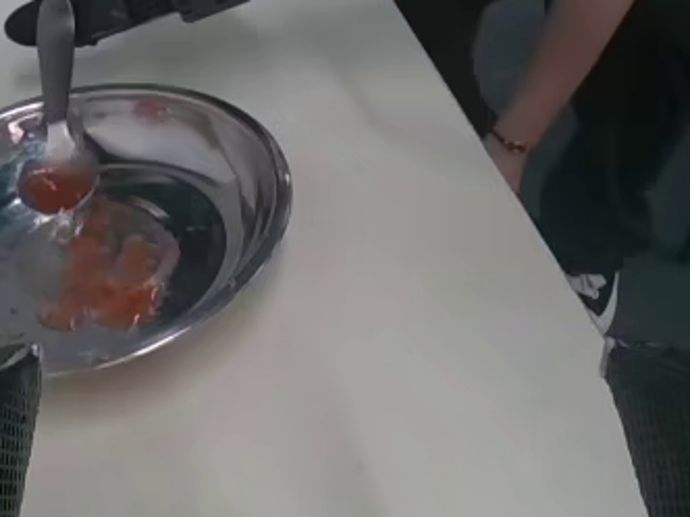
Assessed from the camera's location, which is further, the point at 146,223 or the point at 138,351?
the point at 146,223

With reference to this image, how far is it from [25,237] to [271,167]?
0.090 m

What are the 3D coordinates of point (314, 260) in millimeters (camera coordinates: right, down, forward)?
(-10, 1, 271)

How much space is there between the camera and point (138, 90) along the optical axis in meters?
0.301

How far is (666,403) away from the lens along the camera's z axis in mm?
91

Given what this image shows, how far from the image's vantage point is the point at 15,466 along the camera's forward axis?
0.290 ft

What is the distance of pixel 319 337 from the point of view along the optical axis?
247 mm

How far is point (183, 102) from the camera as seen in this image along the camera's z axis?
11.66 inches

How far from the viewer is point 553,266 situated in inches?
10.58

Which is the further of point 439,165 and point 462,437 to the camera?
point 439,165

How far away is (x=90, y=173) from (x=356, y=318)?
114 millimetres

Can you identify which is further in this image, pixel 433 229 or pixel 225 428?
pixel 433 229

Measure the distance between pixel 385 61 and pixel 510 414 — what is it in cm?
18.3

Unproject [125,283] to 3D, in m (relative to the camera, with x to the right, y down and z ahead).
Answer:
(-0.071, 0.008, 0.263)

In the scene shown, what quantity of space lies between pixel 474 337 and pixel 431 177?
0.076 m

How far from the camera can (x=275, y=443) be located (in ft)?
0.724

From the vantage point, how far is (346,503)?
20.7 centimetres

